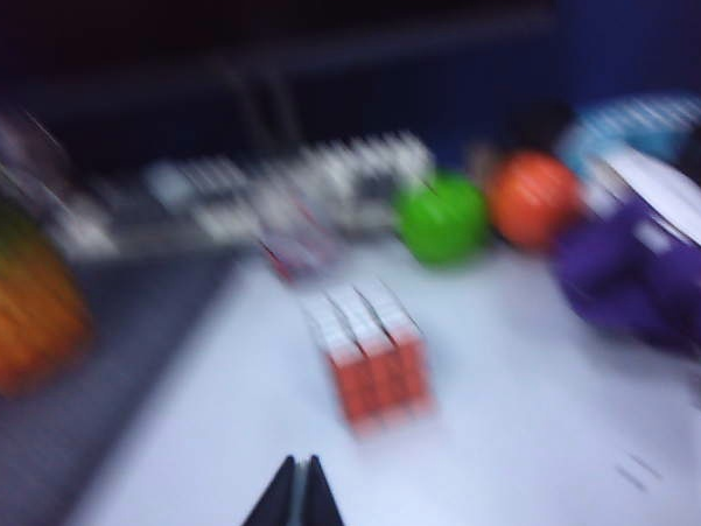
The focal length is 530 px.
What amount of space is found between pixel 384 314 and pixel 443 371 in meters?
0.069

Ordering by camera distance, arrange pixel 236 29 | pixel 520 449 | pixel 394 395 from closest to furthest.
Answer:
pixel 520 449 → pixel 394 395 → pixel 236 29

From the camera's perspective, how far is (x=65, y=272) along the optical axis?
422 millimetres

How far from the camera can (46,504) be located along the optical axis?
299 millimetres

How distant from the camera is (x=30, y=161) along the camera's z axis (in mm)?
642

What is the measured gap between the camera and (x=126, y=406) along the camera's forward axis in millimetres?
364

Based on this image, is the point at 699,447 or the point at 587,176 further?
the point at 587,176

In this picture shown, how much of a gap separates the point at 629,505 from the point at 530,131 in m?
0.350

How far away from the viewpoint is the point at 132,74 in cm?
53.7

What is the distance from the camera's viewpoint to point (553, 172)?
43.1 centimetres

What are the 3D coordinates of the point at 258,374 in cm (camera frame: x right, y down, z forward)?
(-6.8, 8.3, 39.4)

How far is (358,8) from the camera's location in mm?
469

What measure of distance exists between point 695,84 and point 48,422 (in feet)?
2.195

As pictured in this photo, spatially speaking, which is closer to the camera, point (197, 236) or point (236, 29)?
point (236, 29)

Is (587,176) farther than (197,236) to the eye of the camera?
No

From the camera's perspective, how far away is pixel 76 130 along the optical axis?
69.8 cm

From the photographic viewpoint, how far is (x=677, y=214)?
0.320 metres

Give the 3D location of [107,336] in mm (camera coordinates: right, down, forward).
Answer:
(-201, 61, 442)

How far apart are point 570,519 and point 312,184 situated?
32.8 cm

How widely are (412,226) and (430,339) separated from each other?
10.3 centimetres

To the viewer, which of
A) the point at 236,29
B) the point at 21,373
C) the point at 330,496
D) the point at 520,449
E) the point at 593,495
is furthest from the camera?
the point at 236,29

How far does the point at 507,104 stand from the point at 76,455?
0.531 metres

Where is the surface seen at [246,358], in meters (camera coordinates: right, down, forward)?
(-0.081, 0.075, 0.415)
